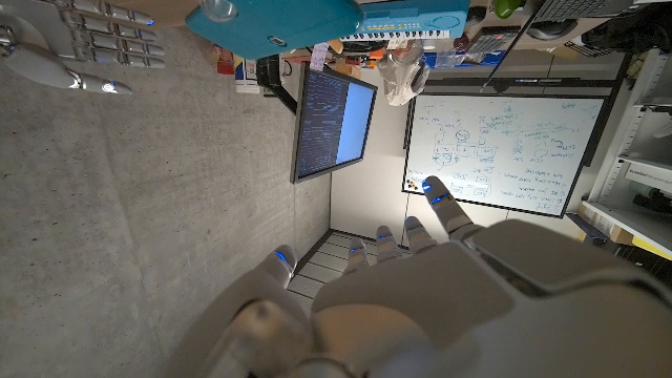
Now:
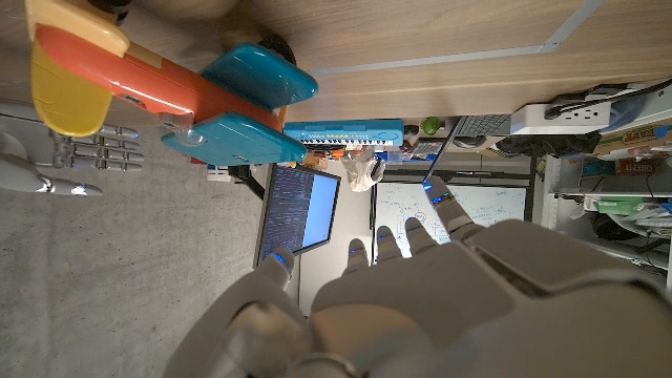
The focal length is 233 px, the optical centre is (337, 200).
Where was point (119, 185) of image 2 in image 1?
[154, 97]
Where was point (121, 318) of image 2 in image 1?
[181, 222]
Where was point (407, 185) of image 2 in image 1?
[452, 97]
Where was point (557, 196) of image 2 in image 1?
[644, 109]
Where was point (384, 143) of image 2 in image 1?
[438, 35]
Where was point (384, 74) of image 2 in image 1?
out of view
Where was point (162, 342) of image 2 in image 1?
[217, 243]
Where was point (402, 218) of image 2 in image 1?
[441, 137]
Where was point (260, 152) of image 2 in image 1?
[305, 25]
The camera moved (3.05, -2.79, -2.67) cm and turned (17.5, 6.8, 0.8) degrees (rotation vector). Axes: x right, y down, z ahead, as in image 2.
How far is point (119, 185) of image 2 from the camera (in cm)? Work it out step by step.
In image 1: (154, 97)
Lens distortion: small, but non-square pixels can throw off triangulation
Depth by eye ≈ 92.6 cm
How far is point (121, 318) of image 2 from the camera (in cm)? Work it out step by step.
In image 1: (181, 222)
Lens distortion: small, but non-square pixels can throw off triangulation
Depth by eye ≈ 95.7 cm
